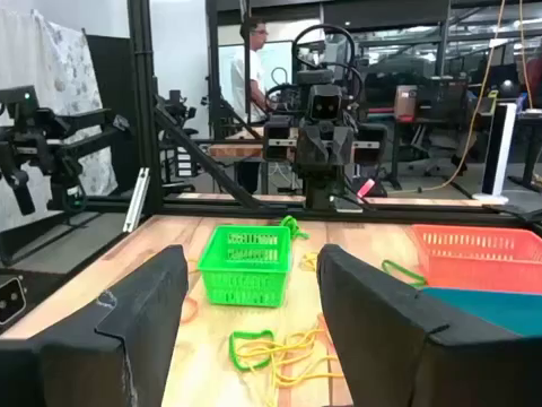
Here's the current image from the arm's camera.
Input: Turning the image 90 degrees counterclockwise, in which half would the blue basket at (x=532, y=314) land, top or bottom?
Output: top
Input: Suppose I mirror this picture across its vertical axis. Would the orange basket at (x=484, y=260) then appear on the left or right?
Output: left
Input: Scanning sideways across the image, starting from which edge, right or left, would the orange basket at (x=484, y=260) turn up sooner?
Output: right
